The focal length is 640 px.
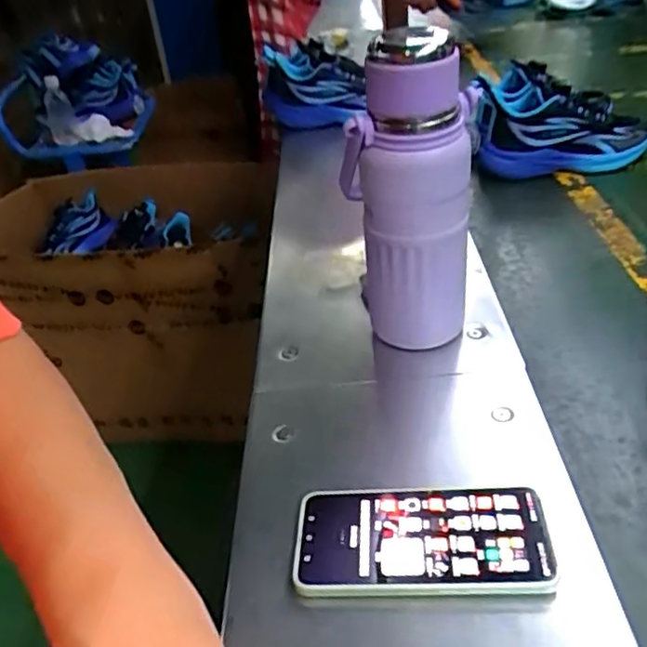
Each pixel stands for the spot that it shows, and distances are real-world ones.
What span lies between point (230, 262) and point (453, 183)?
0.73 metres

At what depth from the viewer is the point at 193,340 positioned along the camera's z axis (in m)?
1.33

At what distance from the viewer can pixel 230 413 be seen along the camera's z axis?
1.41m

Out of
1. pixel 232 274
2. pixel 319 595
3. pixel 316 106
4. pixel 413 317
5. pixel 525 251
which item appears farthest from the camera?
pixel 232 274

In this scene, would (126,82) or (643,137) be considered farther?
(126,82)

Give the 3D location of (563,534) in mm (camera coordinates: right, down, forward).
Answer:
(174, 153, 466)

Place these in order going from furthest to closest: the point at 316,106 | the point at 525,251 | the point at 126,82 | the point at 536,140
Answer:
the point at 126,82
the point at 316,106
the point at 536,140
the point at 525,251

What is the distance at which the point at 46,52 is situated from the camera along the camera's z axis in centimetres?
197.7

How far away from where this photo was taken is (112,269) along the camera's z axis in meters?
1.29

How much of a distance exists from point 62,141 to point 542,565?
1.82 metres

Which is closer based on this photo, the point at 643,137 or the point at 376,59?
the point at 376,59

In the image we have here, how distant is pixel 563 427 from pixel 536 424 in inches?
1.00

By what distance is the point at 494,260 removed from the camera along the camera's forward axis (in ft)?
2.39

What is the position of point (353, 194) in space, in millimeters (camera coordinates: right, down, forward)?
(27, -116, 580)

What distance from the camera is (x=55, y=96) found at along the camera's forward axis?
5.895 feet

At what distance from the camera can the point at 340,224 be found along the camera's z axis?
85.4cm

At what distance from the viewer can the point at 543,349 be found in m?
0.61

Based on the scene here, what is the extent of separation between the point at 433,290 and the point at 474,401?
115 mm

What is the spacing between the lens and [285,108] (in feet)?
3.80

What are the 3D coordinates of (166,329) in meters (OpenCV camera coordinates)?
(-0.326, 0.013, 1.341)

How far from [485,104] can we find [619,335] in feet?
1.33

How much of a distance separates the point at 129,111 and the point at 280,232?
1.28m

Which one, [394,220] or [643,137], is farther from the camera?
[643,137]
